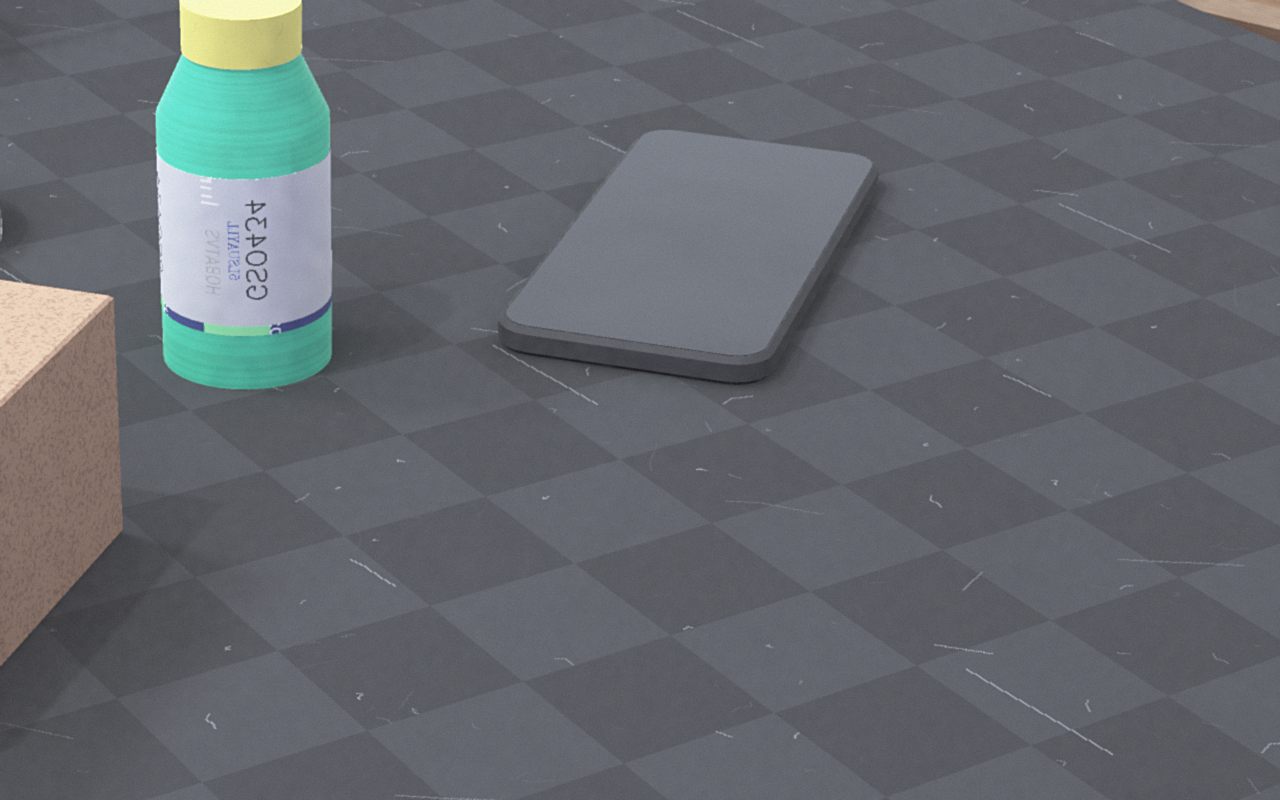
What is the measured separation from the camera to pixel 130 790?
0.680 meters

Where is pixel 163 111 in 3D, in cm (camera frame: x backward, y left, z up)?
(-83.3, 11.9, 7.2)

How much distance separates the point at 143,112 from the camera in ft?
3.365

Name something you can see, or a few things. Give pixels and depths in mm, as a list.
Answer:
- phone (693, 258): 916 mm

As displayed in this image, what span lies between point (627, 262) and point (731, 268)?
29 mm

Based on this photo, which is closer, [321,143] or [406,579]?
[406,579]

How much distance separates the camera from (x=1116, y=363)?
2.897 feet

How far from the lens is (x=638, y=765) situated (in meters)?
0.695

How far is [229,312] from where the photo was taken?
0.842 metres

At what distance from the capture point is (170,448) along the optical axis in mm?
820

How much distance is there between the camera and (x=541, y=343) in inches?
34.31

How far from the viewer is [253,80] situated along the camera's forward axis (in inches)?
32.38

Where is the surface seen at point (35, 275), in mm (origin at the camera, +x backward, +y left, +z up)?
(-912, 166, 34)

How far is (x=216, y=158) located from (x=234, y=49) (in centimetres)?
2.7

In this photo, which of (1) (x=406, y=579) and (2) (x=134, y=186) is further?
(2) (x=134, y=186)

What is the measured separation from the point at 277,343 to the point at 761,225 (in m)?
0.160

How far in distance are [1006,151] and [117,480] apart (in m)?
0.354

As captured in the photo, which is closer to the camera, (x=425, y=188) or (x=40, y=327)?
(x=40, y=327)
